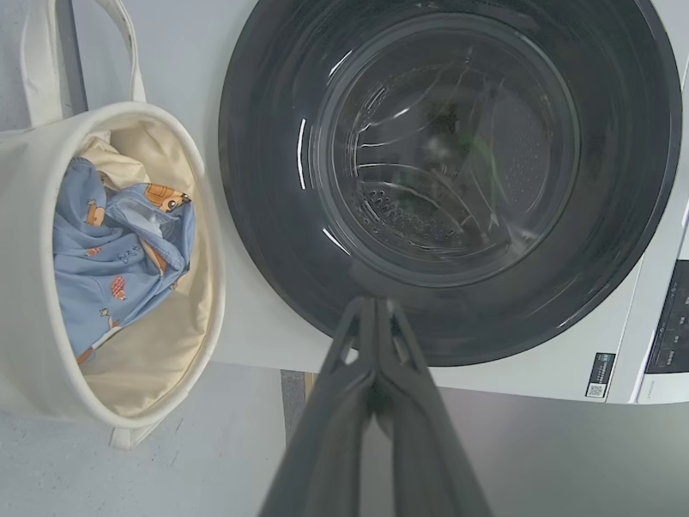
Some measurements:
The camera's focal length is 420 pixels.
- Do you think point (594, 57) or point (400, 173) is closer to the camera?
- point (594, 57)
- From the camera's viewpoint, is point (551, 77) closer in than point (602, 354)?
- yes
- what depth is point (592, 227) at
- ~0.433 m
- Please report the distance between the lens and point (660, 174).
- ~0.400 m
